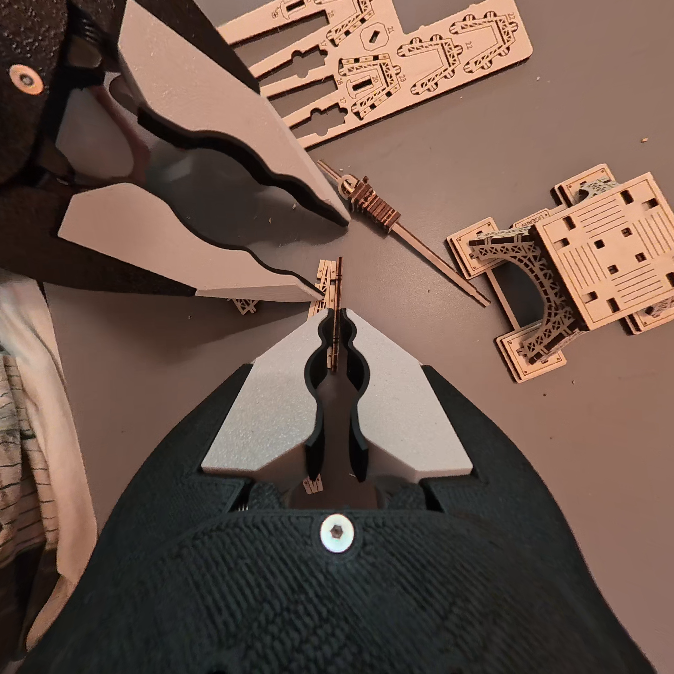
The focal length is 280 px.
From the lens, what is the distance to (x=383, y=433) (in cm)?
7.2

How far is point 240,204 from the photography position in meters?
0.17

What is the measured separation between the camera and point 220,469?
64 millimetres

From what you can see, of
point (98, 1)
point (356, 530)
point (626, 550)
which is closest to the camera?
point (356, 530)

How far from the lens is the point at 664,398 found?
0.453 ft

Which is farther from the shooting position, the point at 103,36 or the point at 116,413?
the point at 116,413

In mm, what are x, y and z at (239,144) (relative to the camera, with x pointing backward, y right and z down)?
(-105, -36, -71)

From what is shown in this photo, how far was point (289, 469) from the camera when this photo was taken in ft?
0.23

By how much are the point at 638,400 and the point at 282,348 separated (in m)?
0.17

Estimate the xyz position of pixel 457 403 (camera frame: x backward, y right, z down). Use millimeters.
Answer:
(-81, 34, 19)

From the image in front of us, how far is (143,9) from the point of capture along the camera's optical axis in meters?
0.08

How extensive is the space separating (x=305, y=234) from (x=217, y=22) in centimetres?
14.2

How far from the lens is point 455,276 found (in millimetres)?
147

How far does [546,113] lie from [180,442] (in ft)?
0.72

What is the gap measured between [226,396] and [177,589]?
45mm

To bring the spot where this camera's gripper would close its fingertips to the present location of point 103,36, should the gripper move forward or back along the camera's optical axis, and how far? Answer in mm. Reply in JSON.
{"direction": "back", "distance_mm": 72}

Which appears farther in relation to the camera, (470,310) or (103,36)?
(470,310)

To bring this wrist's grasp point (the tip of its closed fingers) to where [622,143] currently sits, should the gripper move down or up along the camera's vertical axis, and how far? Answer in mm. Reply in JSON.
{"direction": "up", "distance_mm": 84}

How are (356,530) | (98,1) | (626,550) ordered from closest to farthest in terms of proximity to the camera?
(356,530) < (98,1) < (626,550)

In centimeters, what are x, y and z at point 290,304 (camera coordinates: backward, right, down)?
(-16.1, -2.6, -1.8)

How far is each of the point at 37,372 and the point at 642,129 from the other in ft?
1.39

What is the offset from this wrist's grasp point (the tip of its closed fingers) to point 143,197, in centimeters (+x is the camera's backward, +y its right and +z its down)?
(6.0, -6.4, -3.1)

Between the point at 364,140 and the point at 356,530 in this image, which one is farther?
the point at 364,140

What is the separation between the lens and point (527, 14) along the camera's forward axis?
0.493 ft

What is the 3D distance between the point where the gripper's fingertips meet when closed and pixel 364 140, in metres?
0.10

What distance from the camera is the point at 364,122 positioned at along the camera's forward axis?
0.16 metres

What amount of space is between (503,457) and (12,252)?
0.14 metres
